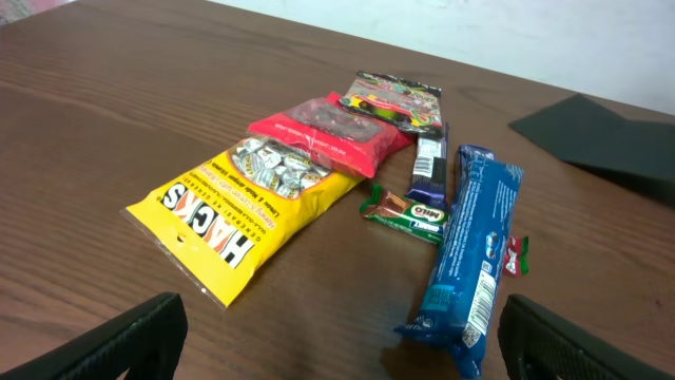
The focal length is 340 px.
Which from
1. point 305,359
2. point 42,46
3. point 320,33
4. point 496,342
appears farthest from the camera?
point 320,33

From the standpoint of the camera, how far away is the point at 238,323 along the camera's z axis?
221 mm

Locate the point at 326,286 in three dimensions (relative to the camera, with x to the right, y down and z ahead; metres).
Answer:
(-0.010, 0.070, 0.248)

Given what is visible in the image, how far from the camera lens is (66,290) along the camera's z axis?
8.65 inches

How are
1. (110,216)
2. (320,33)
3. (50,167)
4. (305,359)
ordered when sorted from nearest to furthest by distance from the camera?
1. (305,359)
2. (110,216)
3. (50,167)
4. (320,33)

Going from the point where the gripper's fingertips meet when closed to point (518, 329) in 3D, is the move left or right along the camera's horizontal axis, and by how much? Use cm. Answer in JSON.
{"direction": "right", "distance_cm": 4.6}

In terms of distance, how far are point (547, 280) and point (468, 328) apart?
0.127m

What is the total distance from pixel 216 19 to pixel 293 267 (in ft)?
1.549

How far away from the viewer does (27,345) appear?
0.642 feet

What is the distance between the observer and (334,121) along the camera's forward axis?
1.008 ft

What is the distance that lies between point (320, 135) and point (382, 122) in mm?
94

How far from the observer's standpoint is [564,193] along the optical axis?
362mm

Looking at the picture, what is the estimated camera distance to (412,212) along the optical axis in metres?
0.285

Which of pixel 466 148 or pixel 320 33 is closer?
pixel 466 148

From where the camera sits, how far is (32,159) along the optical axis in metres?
0.292

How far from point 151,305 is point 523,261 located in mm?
281

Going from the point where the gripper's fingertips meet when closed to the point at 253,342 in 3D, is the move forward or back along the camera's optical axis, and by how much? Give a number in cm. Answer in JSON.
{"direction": "forward", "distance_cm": 11.9}

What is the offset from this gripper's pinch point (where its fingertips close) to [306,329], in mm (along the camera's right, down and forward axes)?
(-21, 58, 129)

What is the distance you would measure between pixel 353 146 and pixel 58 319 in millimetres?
226

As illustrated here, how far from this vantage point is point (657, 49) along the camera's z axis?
0.505 meters

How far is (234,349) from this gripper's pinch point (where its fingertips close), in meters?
0.146

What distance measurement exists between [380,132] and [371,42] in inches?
12.42

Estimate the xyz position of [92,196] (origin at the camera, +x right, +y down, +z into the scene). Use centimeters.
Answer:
(-20.0, 0.5, 27.3)

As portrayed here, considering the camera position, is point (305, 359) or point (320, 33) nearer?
point (305, 359)

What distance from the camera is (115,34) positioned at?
466 millimetres

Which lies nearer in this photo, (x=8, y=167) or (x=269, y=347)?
(x=269, y=347)

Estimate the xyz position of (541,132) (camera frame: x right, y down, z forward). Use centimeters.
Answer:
(26.1, -7.5, 44.1)
